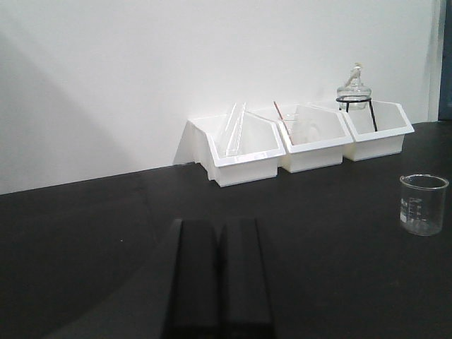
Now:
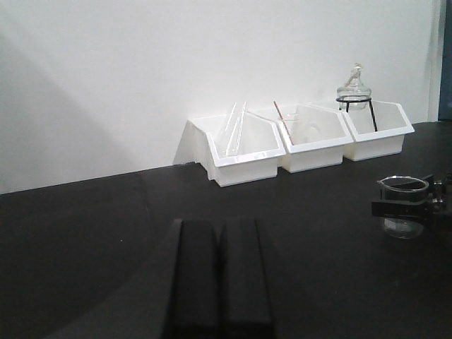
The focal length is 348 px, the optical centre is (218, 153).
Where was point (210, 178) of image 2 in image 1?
[210, 178]
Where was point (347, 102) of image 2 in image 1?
[347, 102]
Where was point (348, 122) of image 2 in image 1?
[348, 122]
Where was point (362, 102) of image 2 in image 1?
[362, 102]
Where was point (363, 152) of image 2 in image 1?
[363, 152]
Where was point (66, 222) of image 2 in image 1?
[67, 223]
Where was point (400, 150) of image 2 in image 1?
[400, 150]
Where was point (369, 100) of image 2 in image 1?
[368, 100]
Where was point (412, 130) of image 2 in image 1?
[412, 130]
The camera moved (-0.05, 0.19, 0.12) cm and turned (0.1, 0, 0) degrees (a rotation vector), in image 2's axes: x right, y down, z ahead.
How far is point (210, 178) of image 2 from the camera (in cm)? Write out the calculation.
Same point in image 1: (210, 178)
Lens distortion: small
Without the rotation = (210, 178) rotated by (-0.1, 0, 0) degrees = (210, 179)
Shift in y = 179 - 178 = 1 px, too small to triangulate
Estimated depth ≈ 75.9 cm
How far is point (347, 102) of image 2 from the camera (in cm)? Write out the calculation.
Same point in image 1: (347, 102)
Lens distortion: small
Without the rotation = (347, 102) rotated by (-0.1, 0, 0) degrees = (347, 103)
Shift in y = 103 - 102 = 1 px, too small to triangulate
Estimated depth ≈ 82.4 cm
